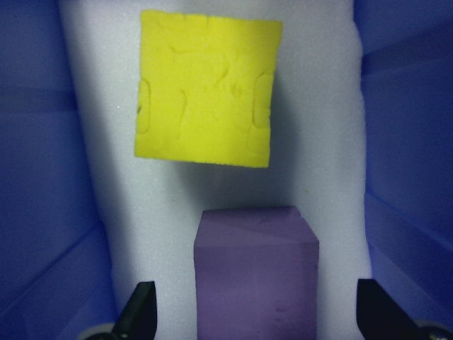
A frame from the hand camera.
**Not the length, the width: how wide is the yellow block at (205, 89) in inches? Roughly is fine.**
2 inches

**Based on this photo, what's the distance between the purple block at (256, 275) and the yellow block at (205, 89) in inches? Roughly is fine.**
3 inches

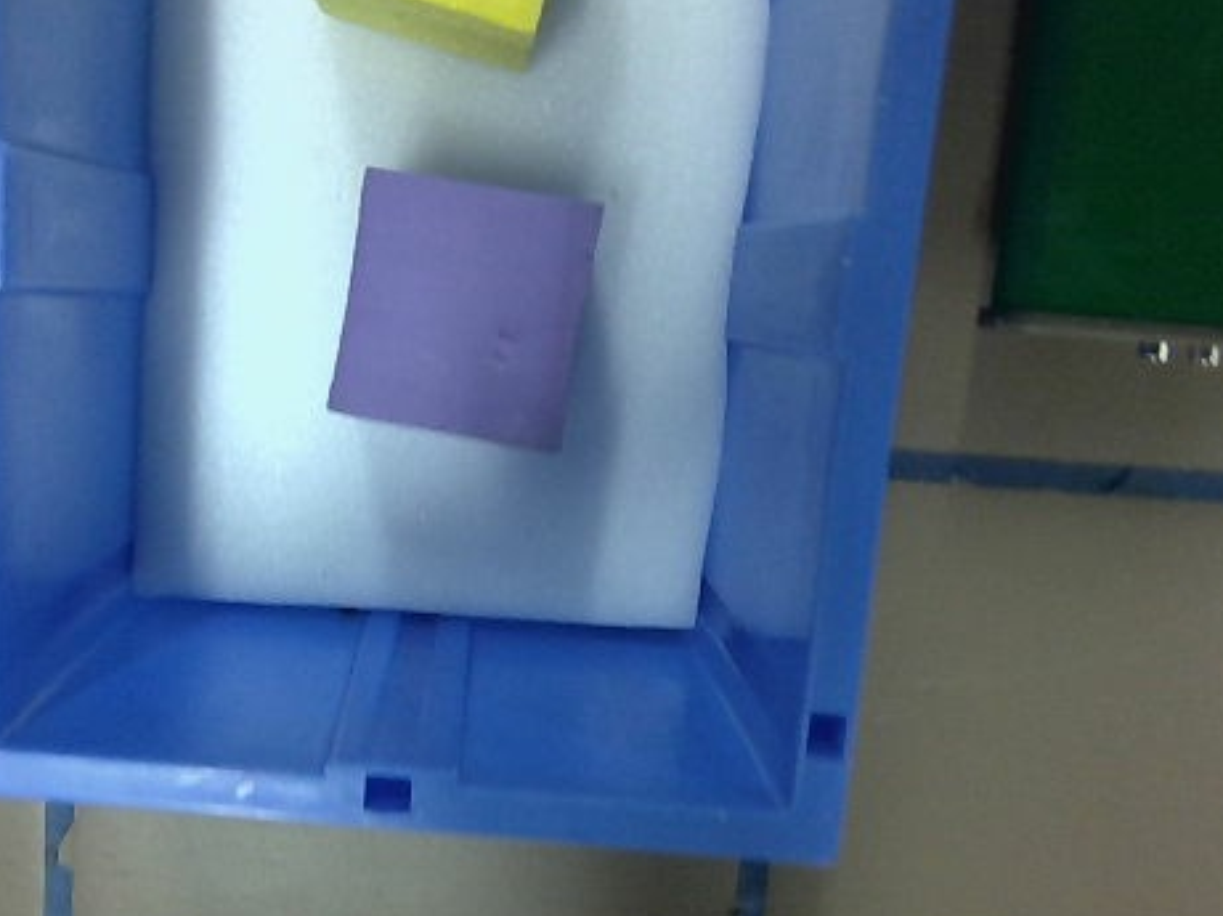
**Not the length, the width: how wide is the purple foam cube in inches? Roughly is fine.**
2 inches

